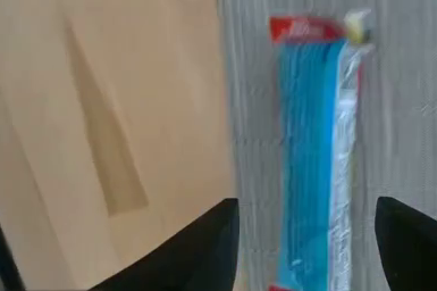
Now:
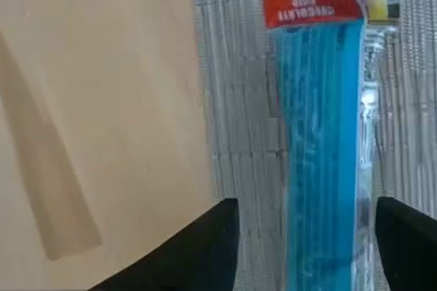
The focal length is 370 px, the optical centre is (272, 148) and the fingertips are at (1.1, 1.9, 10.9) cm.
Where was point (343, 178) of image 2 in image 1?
[322, 165]
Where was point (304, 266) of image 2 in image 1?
[293, 231]
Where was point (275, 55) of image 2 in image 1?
[278, 63]
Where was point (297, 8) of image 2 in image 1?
[295, 30]
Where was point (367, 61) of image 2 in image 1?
[344, 74]
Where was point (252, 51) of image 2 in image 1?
[263, 57]
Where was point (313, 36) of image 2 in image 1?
[305, 52]
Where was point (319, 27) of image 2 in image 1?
[310, 46]
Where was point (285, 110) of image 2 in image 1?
[283, 108]
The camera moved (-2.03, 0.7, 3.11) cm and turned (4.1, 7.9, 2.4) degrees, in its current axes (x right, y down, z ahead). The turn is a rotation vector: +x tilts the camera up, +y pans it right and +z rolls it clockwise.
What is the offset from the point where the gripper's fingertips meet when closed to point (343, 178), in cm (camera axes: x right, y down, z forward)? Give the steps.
Match in image 1: (322, 165)
Lens distortion: small
Without the rotation = (322, 165) rotated by (-4.1, -7.9, -2.4) degrees = (272, 190)
Disparity in x = 272 - 343 = -71 px
Pixels from centre = 272 - 272 = 0 px
Depth = (focal length × move right - pixels from centre × move ahead) / disparity = (370 × (-2.03) - 0 × 3.11) / (-71) = (-751.1 - 0) / (-71) = -751.1 / (-71) = 10.6 cm
Right of the camera = (x - centre x) × depth / focal length = (343 - 272) × 10.6 / 370 = 2.0 cm
Down from the camera = (y - centre y) × depth / focal length = (178 - 148) × 10.6 / 370 = 0.9 cm
Offset = (right, down, depth) - fingertips = (2.0, 0.9, 10.6) - (1.1, 1.9, 10.9) = (0.9, -1.0, -0.3) cm
Between the fingers? maybe
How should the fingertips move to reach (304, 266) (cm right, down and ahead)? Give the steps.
Match in image 1: (293, 231)
Lens distortion: small
Without the rotation = (293, 231) rotated by (-4.1, -7.9, -2.4) degrees = (246, 260)
Disparity in x = 246 - 304 = -58 px
Pixels from centre = 246 - 272 = -26 px
Depth = (focal length × move right - pixels from centre × move ahead) / disparity = (370 × (-2.03) - (-26) × 3.11) / (-58) = (-751.1 - (-80.86)) / (-58) = -670.24 / (-58) = 11.6 cm
Right of the camera = (x - centre x) × depth / focal length = (304 - 272) × 11.6 / 370 = 1.0 cm
Down from the camera = (y - centre y) × depth / focal length = (266 - 148) × 11.6 / 370 = 3.7 cm
Offset = (right, down, depth) - fingertips = (1.0, 3.7, 11.6) - (1.1, 1.9, 10.9) = (-0.1, 1.8, 0.7) cm
Between the fingers? no
